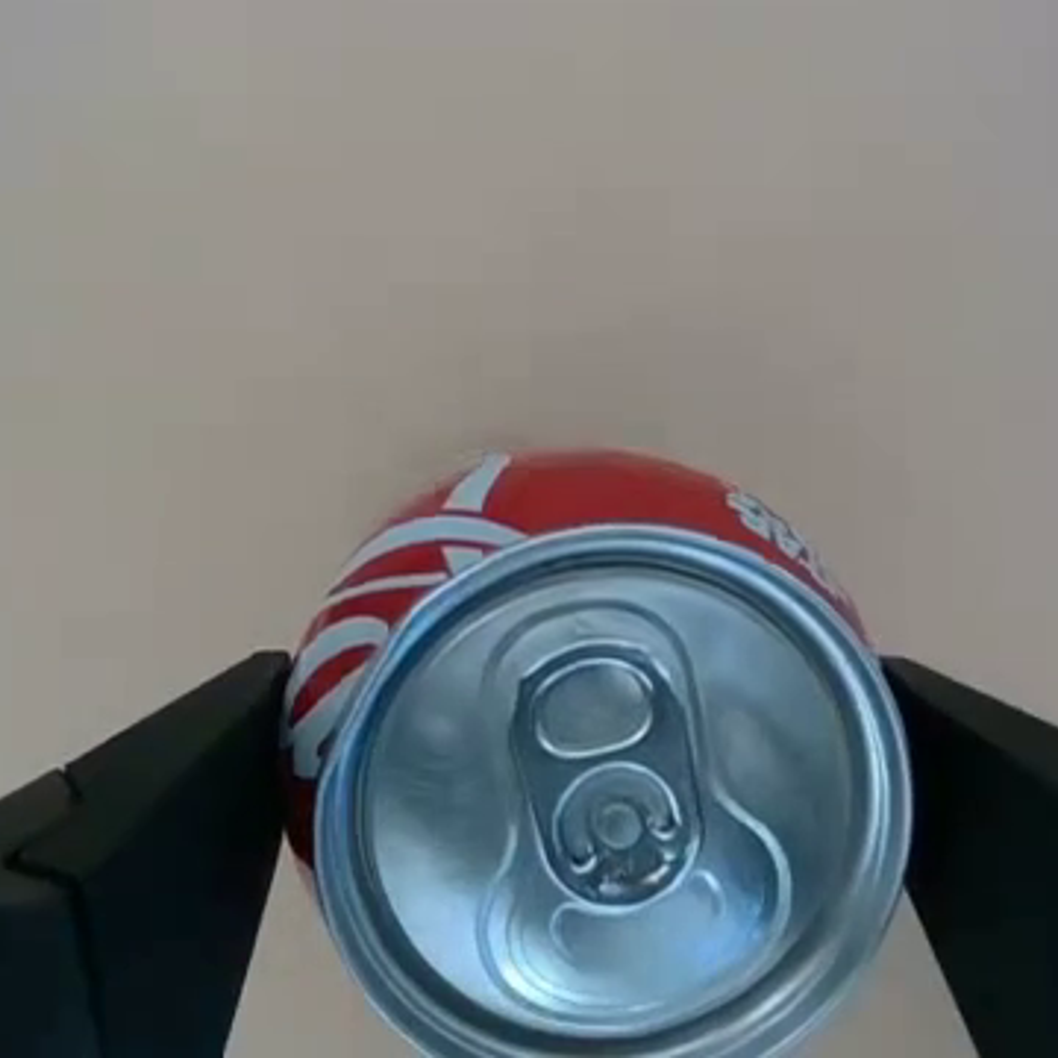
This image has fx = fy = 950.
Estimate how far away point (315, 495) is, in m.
0.173
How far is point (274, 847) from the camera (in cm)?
9.5
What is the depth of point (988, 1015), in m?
0.081
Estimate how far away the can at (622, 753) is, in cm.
8.9
